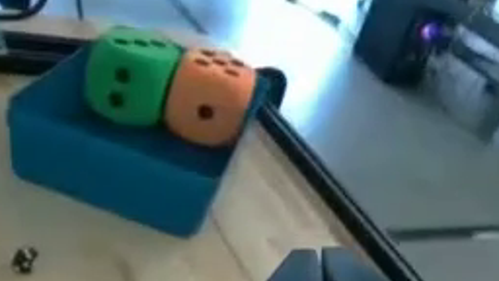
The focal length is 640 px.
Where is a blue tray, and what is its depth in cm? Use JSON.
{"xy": [139, 172], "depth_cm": 49.9}
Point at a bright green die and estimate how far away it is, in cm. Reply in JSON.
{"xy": [133, 55], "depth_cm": 61.7}
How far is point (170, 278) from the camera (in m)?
0.489
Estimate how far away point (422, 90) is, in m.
3.969
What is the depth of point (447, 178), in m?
2.991
